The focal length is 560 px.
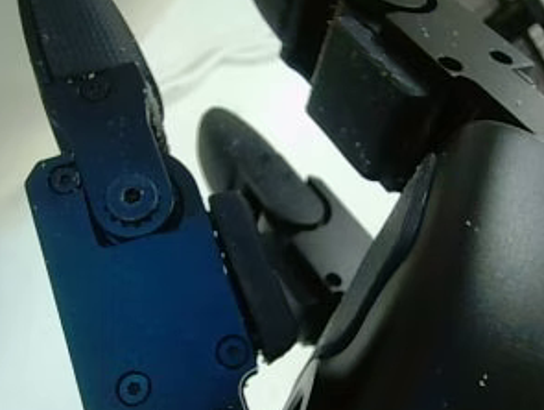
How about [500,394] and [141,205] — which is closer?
[500,394]

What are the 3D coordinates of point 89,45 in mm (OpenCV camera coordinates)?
(-27, -23, 86)

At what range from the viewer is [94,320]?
0.074 meters

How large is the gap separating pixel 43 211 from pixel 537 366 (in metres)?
0.066

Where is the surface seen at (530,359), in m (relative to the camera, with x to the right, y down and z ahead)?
(0.028, 0.017, 0.058)

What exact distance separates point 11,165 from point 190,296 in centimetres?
14.5

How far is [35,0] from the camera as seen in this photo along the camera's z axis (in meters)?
0.089

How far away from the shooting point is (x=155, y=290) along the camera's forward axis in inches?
2.96

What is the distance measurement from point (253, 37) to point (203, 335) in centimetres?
39.6

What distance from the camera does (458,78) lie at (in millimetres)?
88

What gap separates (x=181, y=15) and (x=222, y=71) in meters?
0.045

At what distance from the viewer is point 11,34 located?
0.495ft

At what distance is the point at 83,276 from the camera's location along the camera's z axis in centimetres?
7.6

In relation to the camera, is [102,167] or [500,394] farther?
[102,167]

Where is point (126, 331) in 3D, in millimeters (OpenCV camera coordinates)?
(-19, 17, 73)

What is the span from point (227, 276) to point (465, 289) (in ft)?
0.107

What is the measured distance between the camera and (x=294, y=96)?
44.5 centimetres

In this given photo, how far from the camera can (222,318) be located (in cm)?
7.4

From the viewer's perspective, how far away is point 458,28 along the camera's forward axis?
98 millimetres
